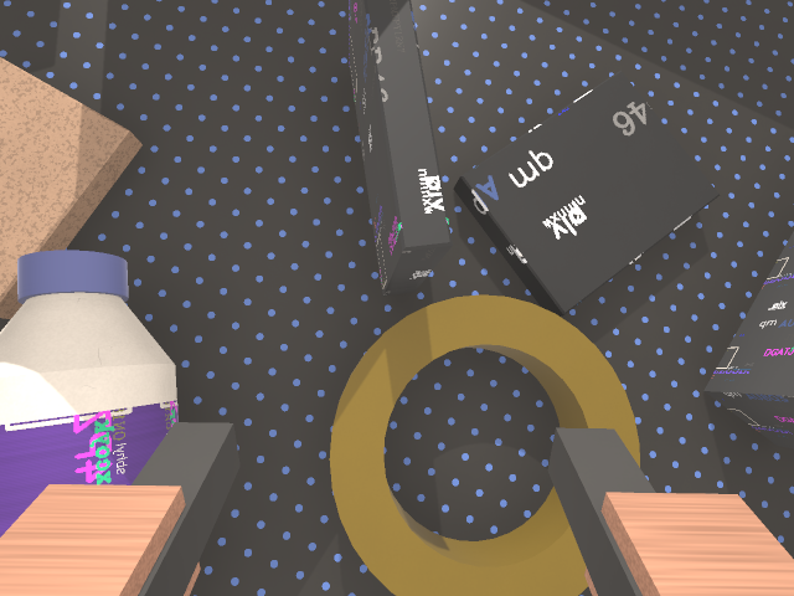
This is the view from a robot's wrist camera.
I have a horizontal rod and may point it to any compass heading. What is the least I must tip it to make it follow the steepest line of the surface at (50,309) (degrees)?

33

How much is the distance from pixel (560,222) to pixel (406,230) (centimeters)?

9.6

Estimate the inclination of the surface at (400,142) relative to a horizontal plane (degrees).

0

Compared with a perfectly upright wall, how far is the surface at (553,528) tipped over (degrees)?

0

